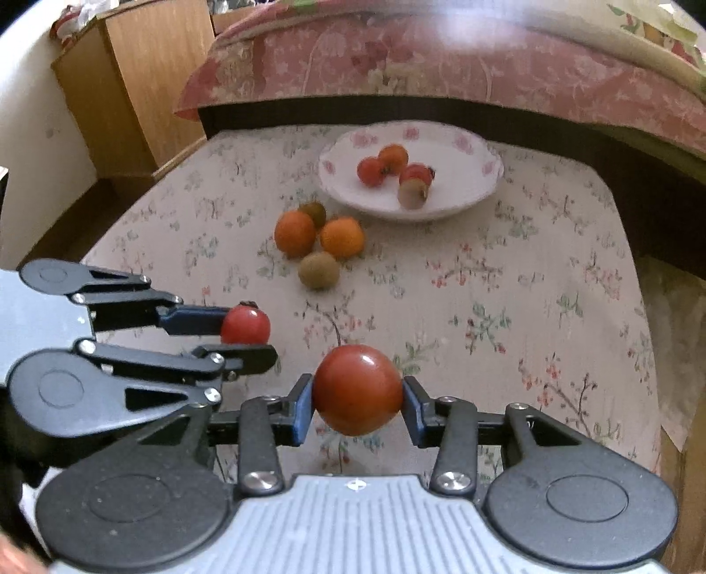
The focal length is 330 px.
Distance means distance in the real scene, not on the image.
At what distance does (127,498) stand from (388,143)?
386 mm

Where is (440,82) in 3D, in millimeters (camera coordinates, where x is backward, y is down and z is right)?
(-322, -272, 103)

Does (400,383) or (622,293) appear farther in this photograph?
(622,293)

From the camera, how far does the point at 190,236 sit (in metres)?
0.307

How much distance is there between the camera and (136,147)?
0.699 m

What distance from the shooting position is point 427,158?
326mm

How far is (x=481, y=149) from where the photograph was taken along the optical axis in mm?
295

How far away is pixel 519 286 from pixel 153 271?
32.9cm

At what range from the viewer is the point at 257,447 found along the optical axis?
0.068 m

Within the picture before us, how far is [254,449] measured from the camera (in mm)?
66

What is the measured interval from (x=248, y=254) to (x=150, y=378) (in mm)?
182

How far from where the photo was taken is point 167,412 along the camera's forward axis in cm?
10.2

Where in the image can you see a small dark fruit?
[314, 212]

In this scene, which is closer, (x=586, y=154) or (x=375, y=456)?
(x=375, y=456)

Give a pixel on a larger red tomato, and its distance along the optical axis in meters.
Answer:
(358, 389), 0.126 meters

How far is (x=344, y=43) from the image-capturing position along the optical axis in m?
0.329

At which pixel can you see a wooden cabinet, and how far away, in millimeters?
(146, 88), 588 millimeters

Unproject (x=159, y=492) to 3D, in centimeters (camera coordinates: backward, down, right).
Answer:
(-4.4, 3.3, -3.5)

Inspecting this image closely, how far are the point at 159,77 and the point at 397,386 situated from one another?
3.185 ft

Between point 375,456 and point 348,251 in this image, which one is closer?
point 375,456
